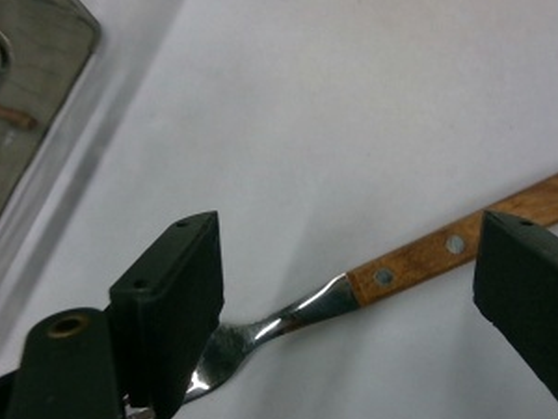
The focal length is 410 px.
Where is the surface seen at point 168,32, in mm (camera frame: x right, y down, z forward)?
(-46, -74, 174)

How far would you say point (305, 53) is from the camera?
164 millimetres

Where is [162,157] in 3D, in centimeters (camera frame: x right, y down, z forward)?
(-4.5, -2.0, 16.3)

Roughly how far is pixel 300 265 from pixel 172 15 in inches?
4.68

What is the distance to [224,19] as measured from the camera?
0.565ft

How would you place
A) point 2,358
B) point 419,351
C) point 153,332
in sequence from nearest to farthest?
point 153,332 → point 419,351 → point 2,358

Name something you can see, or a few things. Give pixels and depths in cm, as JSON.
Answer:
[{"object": "fork", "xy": [445, 252], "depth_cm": 13.0}]

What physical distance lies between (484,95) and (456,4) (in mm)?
42

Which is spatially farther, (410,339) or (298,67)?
(298,67)

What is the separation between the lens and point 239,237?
0.499 ft

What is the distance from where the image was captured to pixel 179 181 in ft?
0.524

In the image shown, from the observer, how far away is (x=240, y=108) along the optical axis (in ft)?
0.534

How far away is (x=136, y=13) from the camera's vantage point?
178mm

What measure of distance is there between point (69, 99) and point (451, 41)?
157mm

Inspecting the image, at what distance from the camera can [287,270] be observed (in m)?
0.147

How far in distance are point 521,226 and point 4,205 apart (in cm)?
17.6

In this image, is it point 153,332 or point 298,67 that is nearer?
point 153,332

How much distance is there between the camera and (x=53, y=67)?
160 mm
